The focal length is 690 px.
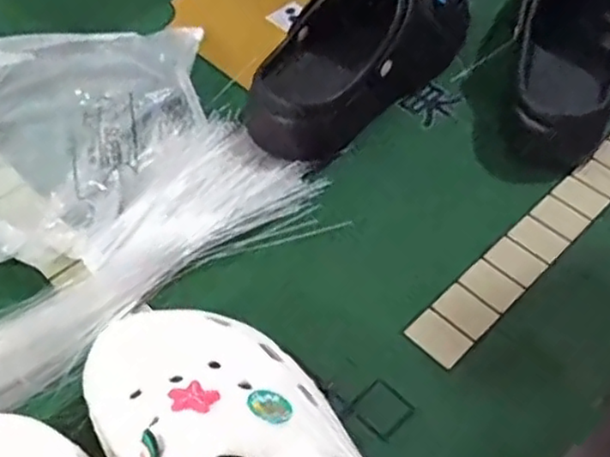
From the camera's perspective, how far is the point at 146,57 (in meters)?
0.627

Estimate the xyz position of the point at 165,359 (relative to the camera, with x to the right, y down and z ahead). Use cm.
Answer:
(-7.6, 7.2, 37.7)

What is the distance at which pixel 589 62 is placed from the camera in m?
0.638

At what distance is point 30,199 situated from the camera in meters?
0.542

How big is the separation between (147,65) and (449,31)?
0.272 metres

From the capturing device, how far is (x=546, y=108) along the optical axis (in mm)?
561

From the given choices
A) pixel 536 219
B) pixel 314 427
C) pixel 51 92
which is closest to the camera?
pixel 314 427

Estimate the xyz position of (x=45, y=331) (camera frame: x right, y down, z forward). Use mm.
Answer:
(-171, 68, 454)

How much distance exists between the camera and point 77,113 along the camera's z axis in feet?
1.897

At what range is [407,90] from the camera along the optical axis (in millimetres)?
632

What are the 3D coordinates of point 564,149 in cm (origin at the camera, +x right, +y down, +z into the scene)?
(21.6, -6.6, 56.8)

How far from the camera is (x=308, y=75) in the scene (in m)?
0.539

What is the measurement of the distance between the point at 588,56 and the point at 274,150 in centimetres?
31.5

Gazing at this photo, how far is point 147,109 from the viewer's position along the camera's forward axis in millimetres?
570

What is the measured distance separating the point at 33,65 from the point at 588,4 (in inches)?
19.39

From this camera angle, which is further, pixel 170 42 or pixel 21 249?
pixel 170 42

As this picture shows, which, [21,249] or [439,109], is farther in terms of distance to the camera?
[439,109]

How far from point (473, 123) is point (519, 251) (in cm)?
13.5

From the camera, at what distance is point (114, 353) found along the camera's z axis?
1.258ft

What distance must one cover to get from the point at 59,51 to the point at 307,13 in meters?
0.237

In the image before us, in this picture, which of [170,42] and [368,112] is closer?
[368,112]

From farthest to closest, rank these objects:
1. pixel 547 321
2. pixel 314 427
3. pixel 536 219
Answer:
pixel 536 219
pixel 547 321
pixel 314 427

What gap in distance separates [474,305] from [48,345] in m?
0.291
